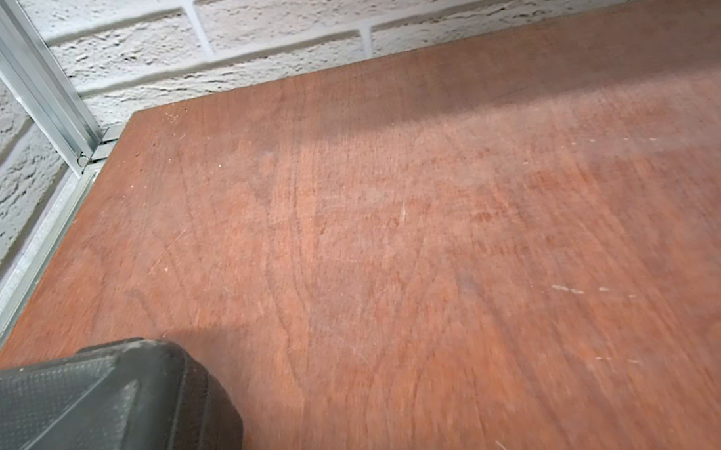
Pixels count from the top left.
Query: How far off is the spot at pixel (x=109, y=169) from whoever took this picture? No need to be exact. Tell me briefly.
Result: Estimated at 36 cm.
Query: Please report the distance between the lens and the spot at pixel (x=310, y=447). No need to be exact. Tell me briefly.
Result: It's 17 cm away.
Query: From this vantage point, how far off is the spot at pixel (x=155, y=31)? No need to be exact. Tell me briefly.
Result: About 40 cm.
Query: does the camera sit more than 40 cm from the spot at pixel (x=554, y=319)
(Y/N)
Result: N.
